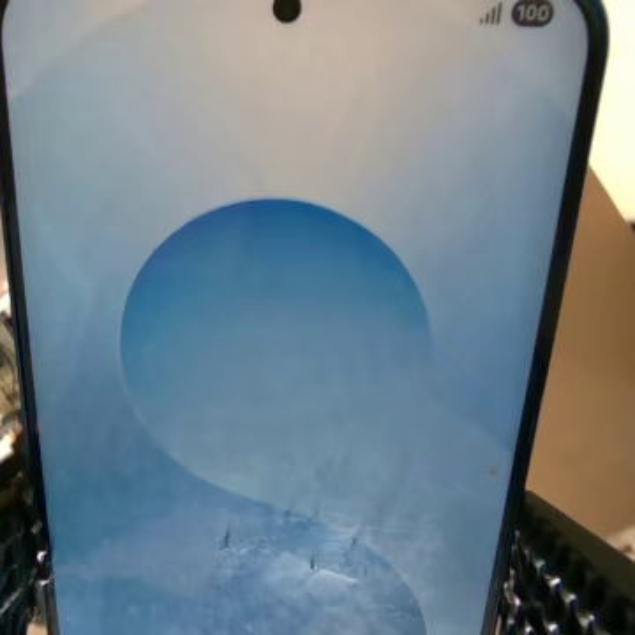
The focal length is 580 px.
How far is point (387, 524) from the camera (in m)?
0.087
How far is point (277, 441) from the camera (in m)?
0.084
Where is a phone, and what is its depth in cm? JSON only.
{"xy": [293, 166], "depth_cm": 7.3}
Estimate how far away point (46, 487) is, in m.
0.089
